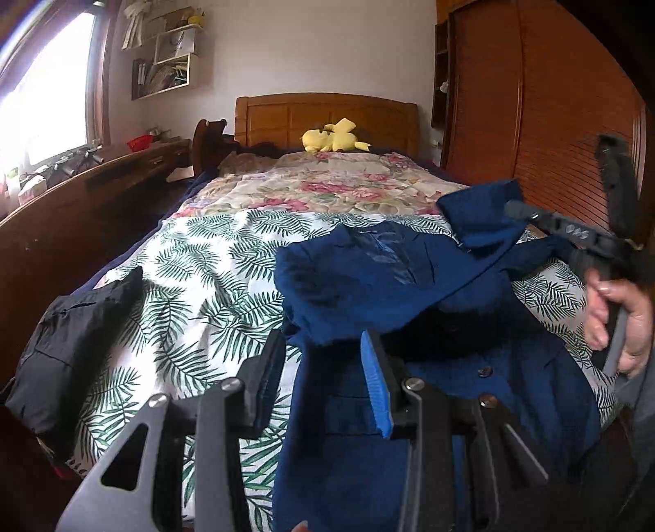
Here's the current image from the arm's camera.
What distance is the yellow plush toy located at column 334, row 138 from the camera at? 61.7 inches
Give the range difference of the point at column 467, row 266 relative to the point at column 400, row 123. -47.5 inches
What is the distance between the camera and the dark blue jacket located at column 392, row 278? 18.4 inches
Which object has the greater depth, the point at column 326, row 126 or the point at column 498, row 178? the point at column 326, row 126
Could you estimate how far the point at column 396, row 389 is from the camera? 3.0 inches
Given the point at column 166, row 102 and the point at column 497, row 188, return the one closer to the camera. the point at column 497, row 188
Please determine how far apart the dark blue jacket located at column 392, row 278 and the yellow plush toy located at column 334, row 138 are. 56.9 inches
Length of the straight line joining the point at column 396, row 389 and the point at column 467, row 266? 19.9 inches
